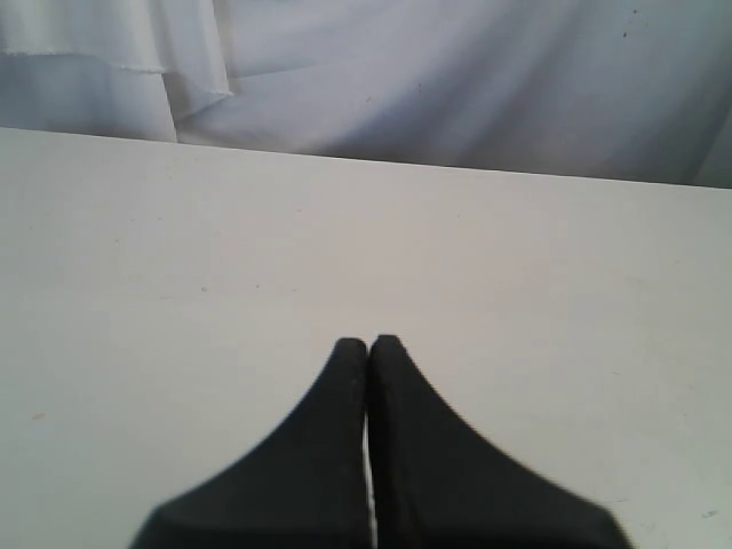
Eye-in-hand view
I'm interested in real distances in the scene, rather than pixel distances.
I want to know how far the point at (692, 38) is from the point at (553, 162). About 232mm.
From this vantage point, how far off is the point at (692, 38)? That's 740mm.
What is the Euclidean distance between the point at (403, 116) and the point at (366, 174)? Roughly 193mm.
For the point at (403, 116) and the point at (366, 174), which is farther from the camera? The point at (403, 116) is the more distant one.
Camera-to-point at (72, 30) range? 746mm or so.
